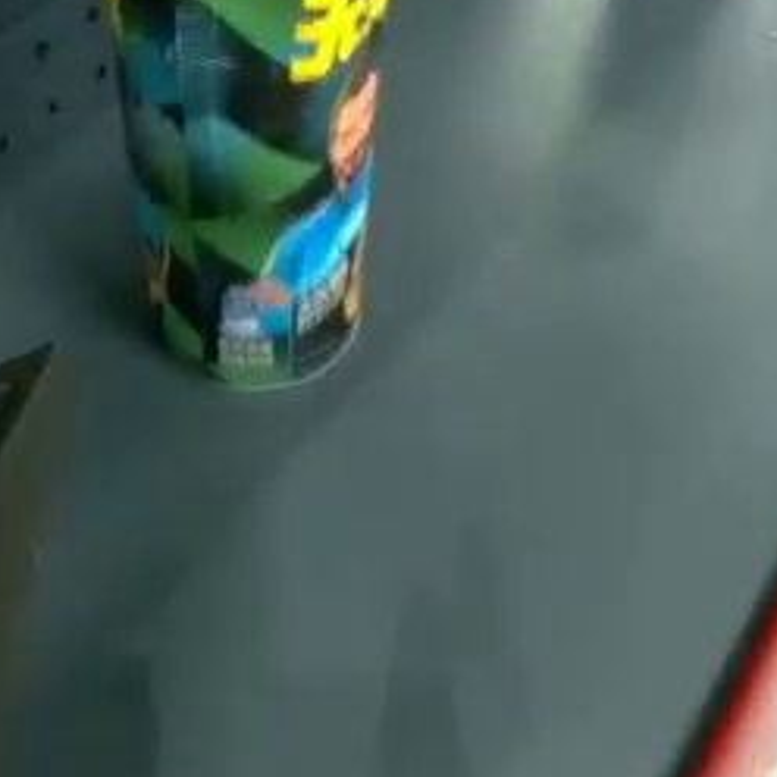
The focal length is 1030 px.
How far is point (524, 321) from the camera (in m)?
0.35
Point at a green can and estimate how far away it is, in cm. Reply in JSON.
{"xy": [236, 120], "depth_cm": 24.7}
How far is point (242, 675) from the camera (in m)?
0.28
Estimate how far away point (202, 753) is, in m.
0.26
